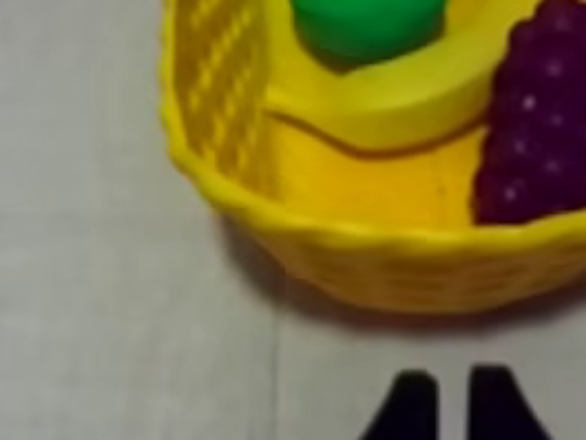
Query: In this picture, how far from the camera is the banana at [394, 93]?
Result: 0.314 m
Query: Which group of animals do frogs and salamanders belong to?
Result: Amphibians
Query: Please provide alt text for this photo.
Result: A yellow basket holding toy fruit sits on a pale surface, with two dark gripper tips at the lower edge.
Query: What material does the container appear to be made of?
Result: Moulded plastic
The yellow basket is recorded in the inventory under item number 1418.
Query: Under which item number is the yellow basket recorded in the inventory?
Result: Item number 1418
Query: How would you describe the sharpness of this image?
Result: The image is rather soft and slightly blurry, with little fine detail.
